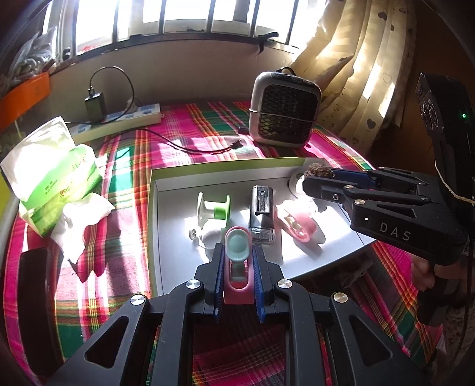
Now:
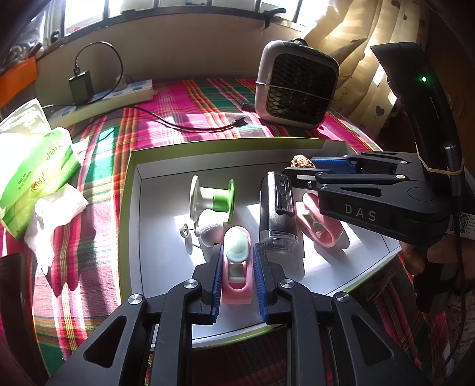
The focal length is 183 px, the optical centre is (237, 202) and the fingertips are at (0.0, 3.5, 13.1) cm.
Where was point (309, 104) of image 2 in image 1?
[294, 127]
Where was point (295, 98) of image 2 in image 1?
[282, 122]
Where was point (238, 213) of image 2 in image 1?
[233, 218]
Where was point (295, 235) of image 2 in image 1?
[272, 229]
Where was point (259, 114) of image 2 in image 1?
[252, 136]
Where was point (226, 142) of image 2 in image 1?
[225, 163]
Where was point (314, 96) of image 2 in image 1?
[299, 119]
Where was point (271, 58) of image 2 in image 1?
[261, 89]
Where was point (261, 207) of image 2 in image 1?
[250, 211]
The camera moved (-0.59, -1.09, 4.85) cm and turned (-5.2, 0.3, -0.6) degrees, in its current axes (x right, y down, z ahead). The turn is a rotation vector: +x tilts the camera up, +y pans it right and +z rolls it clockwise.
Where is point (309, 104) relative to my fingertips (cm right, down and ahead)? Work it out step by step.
Match in image 1: (294, 127)
Lens distortion: too large to triangulate
Depth by eye ≈ 22.4 cm
Right of the camera ≈ 10.4 cm
Down from the camera ≈ -14.1 cm
From the fingertips = (right, down, depth) - fingertips = (10.4, -14.1, 22.4) - (0.0, 3.5, 13.1) = (10.4, -17.6, 9.3) cm
Is that point where the fingertips would close? no
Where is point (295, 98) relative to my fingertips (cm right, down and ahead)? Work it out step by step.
Match in image 1: (282, 122)
Lens distortion: too large to triangulate
Depth by eye ≈ 21.9 cm
Right of the camera ≈ 8.2 cm
Down from the camera ≈ -14.5 cm
From the fingertips = (right, down, depth) - fingertips = (8.2, -14.5, 21.9) - (0.0, 3.5, 13.1) = (8.2, -18.0, 8.8) cm
Is that point where the fingertips would close? no
